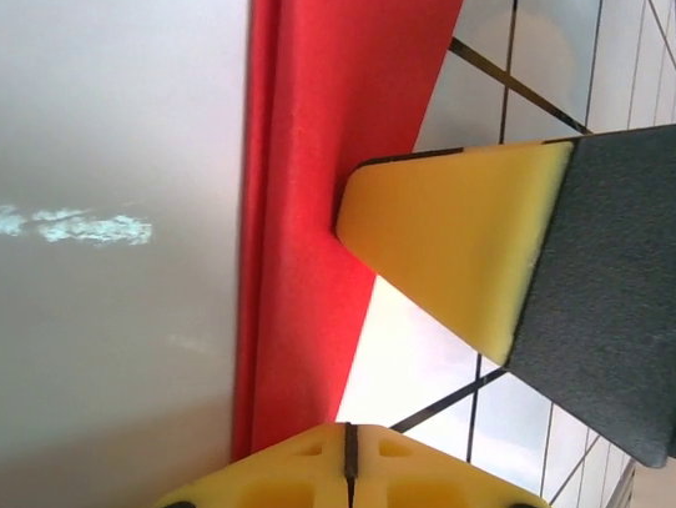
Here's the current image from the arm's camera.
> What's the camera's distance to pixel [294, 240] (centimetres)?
8.8 cm
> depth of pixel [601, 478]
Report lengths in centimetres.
39.6 cm
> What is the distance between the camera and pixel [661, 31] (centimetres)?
35.6 cm
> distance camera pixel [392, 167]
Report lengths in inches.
3.5 in
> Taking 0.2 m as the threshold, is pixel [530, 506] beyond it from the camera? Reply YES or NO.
NO
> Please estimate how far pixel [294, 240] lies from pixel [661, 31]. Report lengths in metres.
0.394 m
